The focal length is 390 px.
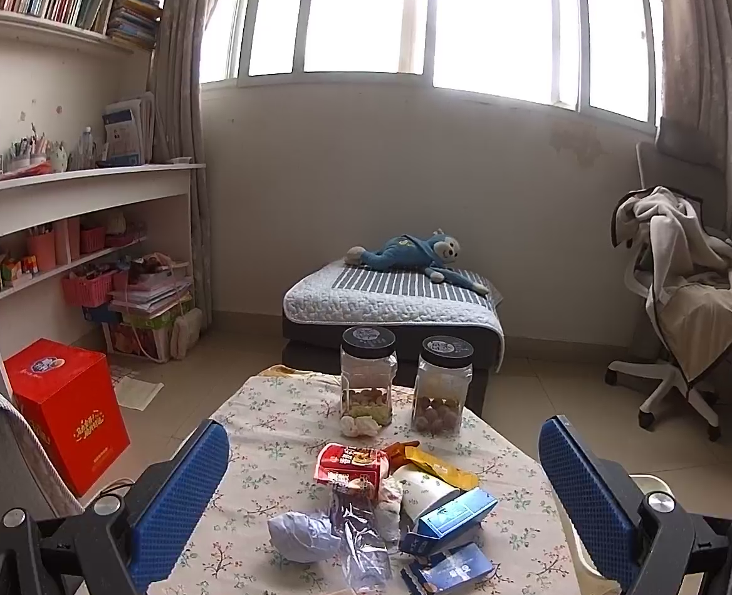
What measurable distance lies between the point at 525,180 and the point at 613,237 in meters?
0.41

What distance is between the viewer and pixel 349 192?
1.46 m

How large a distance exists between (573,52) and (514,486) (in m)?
1.62

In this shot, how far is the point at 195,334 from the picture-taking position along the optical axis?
1.48 metres

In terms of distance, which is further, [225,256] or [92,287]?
[225,256]

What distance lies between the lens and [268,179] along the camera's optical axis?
1477 millimetres

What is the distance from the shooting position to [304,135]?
4.627 feet

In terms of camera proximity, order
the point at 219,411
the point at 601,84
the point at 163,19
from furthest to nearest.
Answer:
the point at 601,84, the point at 163,19, the point at 219,411

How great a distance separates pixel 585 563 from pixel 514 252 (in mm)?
1256

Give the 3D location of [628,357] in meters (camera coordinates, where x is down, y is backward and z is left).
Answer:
(0.264, -1.479, -1.212)

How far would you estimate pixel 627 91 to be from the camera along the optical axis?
1208mm

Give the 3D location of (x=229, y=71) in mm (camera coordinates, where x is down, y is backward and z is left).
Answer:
(-975, -1390, 594)

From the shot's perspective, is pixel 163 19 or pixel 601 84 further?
pixel 601 84

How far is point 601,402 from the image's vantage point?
1208 millimetres

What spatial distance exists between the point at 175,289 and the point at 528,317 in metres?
1.43

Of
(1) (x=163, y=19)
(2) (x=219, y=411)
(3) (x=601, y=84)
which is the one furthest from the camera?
(3) (x=601, y=84)

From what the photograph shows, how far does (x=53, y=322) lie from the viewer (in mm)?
1111

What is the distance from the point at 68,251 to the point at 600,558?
143.4 centimetres

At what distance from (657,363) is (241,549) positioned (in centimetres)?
172.7

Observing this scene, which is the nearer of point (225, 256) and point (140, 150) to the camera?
point (140, 150)

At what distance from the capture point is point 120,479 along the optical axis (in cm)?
76.1

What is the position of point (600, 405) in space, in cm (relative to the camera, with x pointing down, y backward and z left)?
(38.8, -119.0, -85.5)

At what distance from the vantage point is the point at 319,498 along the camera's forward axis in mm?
509
